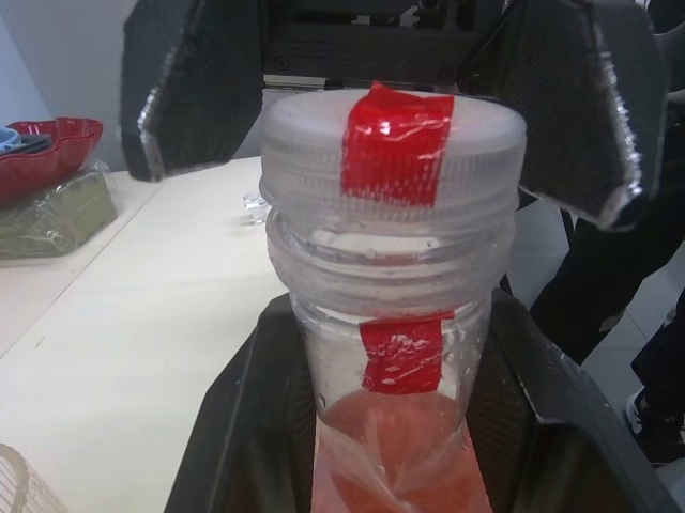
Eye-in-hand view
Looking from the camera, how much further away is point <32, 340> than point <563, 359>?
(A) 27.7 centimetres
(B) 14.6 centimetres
A
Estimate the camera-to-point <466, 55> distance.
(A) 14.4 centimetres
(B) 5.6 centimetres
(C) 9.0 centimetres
C
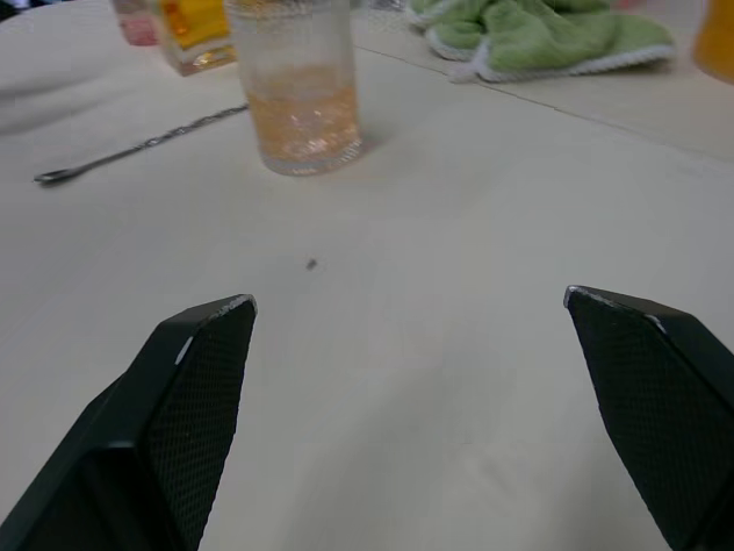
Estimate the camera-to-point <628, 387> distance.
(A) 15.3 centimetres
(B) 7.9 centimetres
B
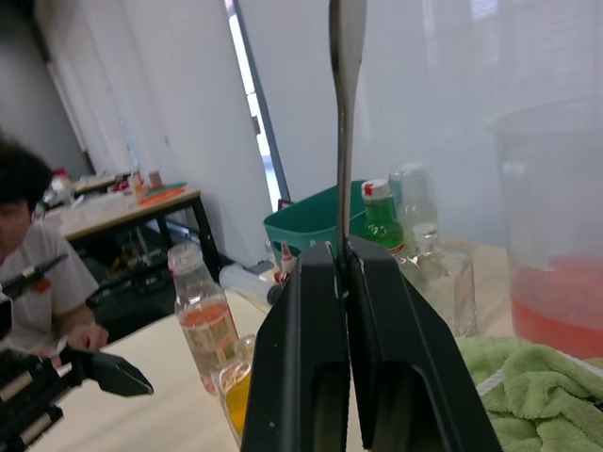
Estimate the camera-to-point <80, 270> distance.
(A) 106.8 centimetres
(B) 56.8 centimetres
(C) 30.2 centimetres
A
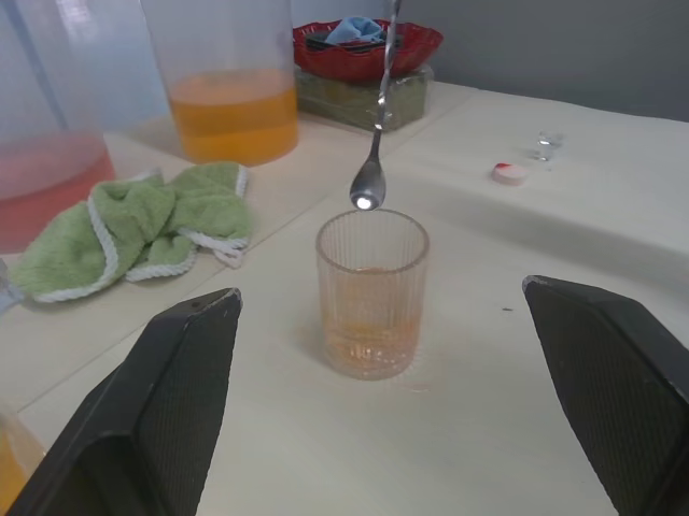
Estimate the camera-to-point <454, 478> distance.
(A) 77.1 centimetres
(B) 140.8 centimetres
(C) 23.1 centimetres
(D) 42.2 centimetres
C
